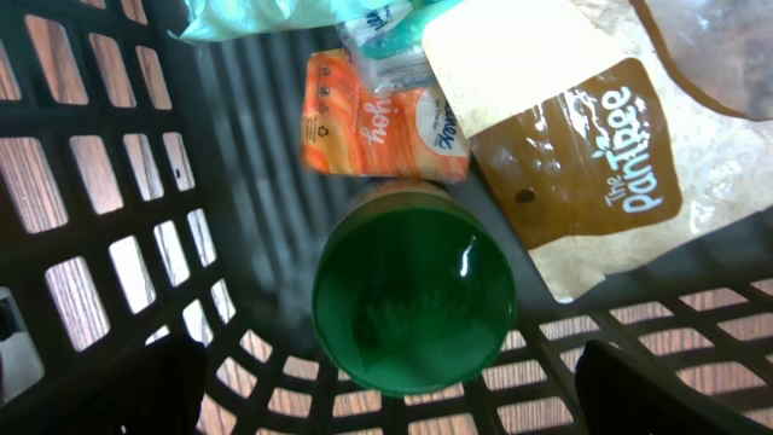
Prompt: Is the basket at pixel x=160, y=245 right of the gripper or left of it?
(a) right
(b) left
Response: (b)

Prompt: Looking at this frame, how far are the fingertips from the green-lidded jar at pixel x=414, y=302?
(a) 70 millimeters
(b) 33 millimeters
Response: (b)

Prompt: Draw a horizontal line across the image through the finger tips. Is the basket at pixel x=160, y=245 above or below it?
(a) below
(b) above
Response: (b)

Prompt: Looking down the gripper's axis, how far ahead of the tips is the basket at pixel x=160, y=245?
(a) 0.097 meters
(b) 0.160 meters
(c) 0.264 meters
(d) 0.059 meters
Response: (d)

